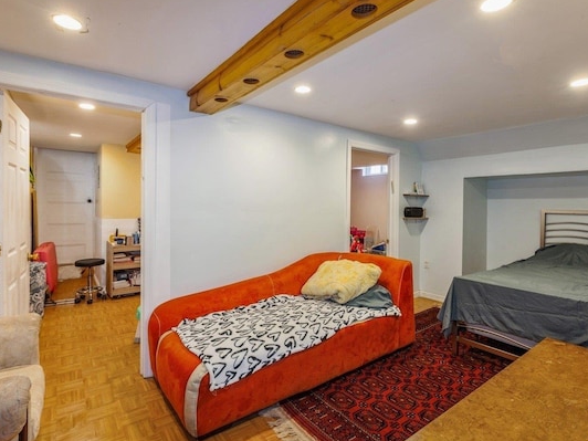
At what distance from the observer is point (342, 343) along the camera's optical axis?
8.05 feet

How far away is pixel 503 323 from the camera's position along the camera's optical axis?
2.71 meters

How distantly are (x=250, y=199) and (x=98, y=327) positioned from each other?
88.3 inches

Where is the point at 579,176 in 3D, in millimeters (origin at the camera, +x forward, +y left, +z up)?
(4042, -3514, 545)

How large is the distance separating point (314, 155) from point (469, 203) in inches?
95.4

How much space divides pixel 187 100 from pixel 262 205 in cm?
111

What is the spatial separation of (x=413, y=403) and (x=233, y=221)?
1964 mm

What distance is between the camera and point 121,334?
11.1 ft

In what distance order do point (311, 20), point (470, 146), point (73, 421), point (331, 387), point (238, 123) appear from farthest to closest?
1. point (470, 146)
2. point (238, 123)
3. point (331, 387)
4. point (73, 421)
5. point (311, 20)

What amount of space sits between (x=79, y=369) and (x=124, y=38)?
2491 mm

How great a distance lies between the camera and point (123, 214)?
5.14m

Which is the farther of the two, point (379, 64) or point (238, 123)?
point (238, 123)

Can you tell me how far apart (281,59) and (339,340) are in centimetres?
192

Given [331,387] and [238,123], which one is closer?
[331,387]

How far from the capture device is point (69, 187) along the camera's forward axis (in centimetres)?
565

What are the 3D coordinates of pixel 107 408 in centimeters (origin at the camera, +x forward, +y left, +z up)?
(216, 122, -123)

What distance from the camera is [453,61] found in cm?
207

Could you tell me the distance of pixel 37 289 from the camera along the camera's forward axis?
3.79 meters

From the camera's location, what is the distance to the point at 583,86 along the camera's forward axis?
2481mm

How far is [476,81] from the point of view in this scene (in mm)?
2391

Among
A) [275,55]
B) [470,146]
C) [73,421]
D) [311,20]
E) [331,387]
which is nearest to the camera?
[311,20]

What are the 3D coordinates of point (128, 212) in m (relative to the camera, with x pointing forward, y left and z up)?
(5.19, 2.61, 0.12)

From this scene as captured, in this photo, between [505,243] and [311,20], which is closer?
[311,20]
